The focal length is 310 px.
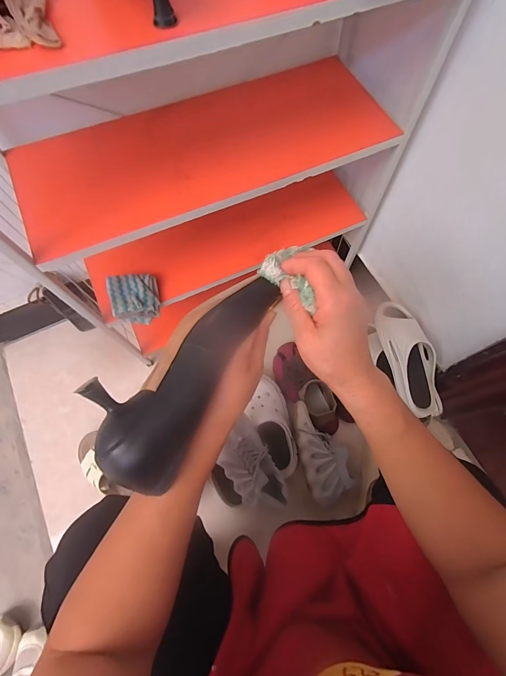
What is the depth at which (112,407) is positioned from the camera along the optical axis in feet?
0.786

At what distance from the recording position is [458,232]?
1.765ft

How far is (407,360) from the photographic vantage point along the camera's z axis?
0.628m

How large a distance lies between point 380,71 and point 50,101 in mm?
561

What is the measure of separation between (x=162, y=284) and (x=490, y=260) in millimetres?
619

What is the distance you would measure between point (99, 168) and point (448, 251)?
62.0 cm

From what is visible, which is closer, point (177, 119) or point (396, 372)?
point (177, 119)

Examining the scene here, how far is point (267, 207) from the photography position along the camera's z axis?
2.218 ft

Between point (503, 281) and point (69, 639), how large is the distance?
0.687 meters

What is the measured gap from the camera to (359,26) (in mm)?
547

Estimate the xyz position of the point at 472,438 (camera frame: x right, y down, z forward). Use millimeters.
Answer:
(566, 259, 750)

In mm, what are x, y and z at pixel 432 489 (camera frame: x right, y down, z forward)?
(157, 132, 254)

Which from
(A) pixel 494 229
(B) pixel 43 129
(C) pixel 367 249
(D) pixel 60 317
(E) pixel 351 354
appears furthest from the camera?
(D) pixel 60 317

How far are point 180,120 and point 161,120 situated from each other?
0.032 meters

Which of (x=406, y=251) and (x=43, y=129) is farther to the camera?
(x=406, y=251)

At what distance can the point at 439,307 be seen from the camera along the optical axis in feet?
2.110

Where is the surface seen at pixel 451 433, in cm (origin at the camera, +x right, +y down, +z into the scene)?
(52.4, 25.2, 76.9)

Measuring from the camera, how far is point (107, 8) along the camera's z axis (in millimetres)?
335

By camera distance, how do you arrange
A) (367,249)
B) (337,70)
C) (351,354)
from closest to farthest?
(351,354)
(337,70)
(367,249)

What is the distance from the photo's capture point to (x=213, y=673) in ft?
0.985

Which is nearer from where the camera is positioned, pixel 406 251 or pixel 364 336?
pixel 364 336

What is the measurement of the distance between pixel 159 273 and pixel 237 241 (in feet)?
0.602

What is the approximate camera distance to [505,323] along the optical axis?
51.6cm
